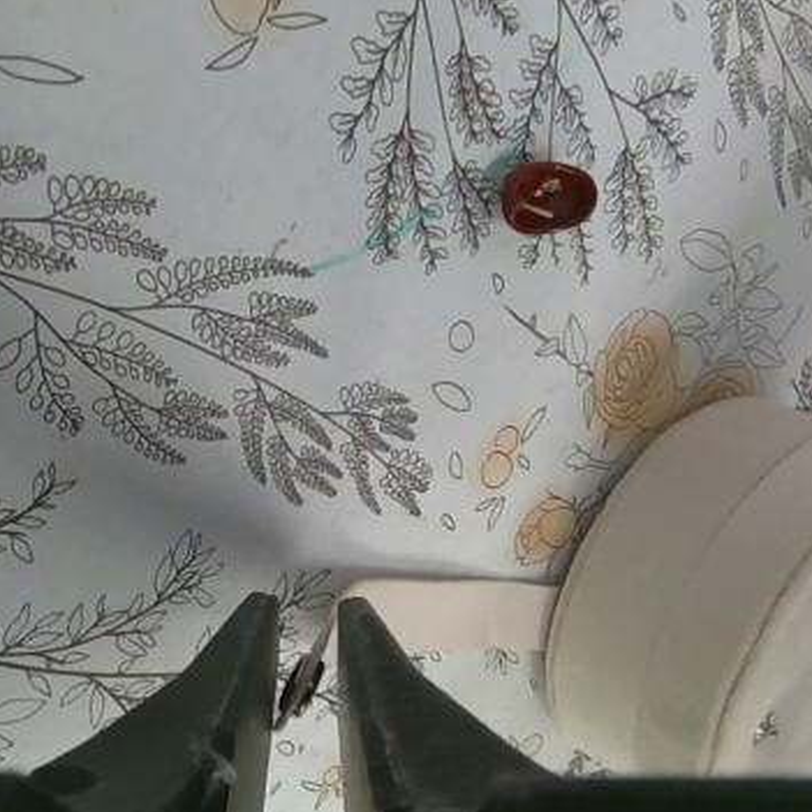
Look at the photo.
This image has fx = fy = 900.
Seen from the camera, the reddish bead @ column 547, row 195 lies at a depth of 15 cm.
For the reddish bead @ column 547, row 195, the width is 1 cm.
